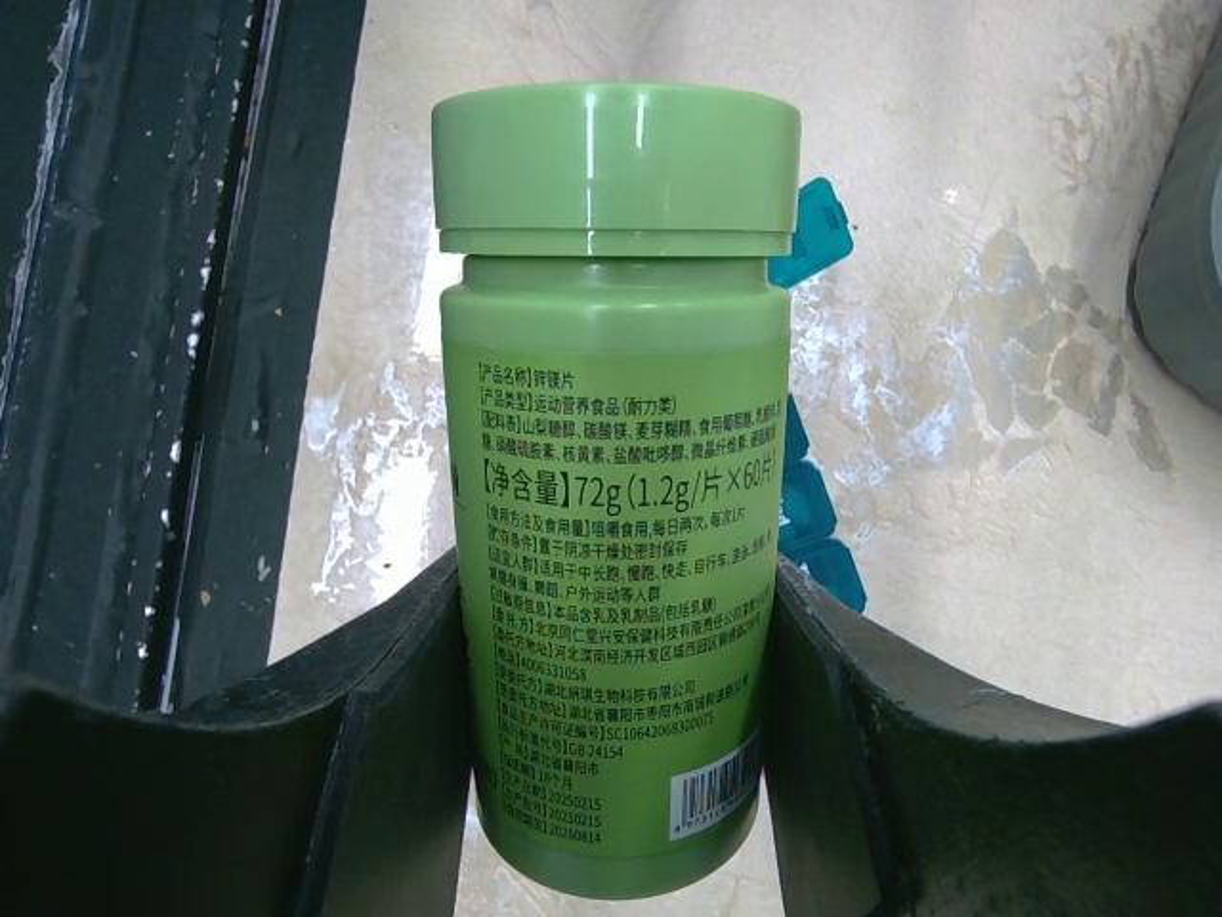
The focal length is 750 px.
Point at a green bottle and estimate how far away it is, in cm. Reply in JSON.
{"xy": [617, 214], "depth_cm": 8.3}
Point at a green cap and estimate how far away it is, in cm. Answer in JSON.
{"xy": [583, 170], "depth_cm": 8.2}
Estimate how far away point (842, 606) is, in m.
0.11
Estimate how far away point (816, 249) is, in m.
0.25
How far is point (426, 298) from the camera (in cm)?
28.5
